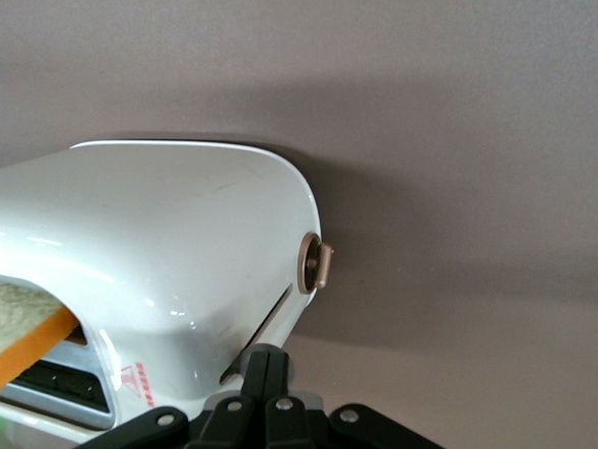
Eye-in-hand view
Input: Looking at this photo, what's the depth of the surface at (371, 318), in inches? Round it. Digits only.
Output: 12
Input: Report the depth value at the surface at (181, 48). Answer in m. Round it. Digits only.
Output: 0.27
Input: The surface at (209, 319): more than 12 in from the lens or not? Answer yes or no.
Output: no
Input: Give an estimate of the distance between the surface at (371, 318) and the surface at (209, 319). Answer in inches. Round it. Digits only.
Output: 7
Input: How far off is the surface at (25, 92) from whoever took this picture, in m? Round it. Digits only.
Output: 0.33
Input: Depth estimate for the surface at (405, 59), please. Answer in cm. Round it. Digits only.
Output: 23
